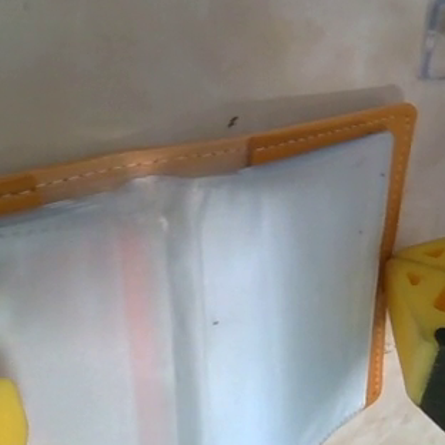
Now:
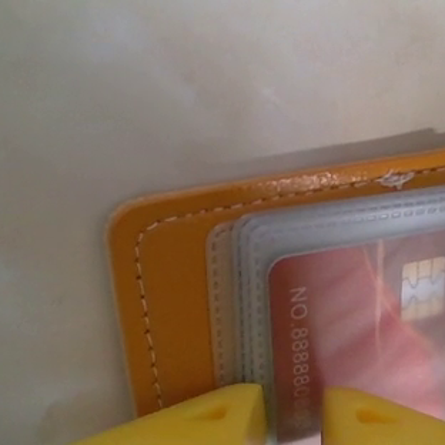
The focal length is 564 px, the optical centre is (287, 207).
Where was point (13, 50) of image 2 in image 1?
out of view
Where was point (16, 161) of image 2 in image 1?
out of view
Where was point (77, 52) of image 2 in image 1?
out of view
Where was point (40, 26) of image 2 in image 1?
out of view
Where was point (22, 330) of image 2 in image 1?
out of view
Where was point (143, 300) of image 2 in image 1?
out of view
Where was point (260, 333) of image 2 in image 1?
out of view
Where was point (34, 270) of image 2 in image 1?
out of view
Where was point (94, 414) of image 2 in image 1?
out of view
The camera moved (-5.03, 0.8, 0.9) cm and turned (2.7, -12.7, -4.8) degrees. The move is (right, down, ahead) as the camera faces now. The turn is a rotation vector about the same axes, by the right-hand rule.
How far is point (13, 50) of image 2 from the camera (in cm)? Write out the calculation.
Match in image 1: out of view, so can't triangulate
Depth by eye ≈ 6.6 cm
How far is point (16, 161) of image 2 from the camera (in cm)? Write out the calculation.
Match in image 1: out of view, so can't triangulate
Depth by eye ≈ 7.0 cm
